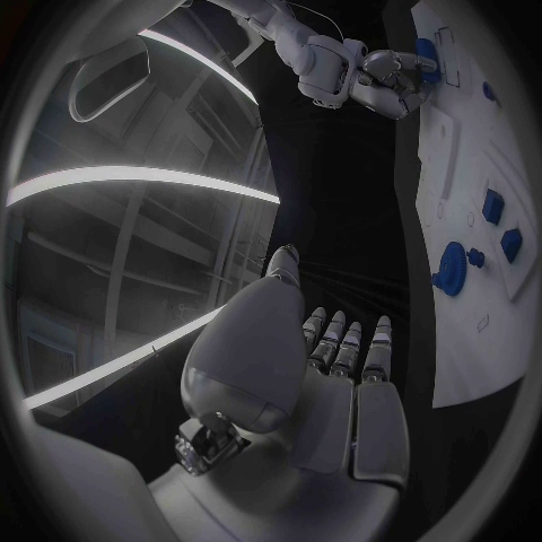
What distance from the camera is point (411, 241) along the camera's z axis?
0.27 m
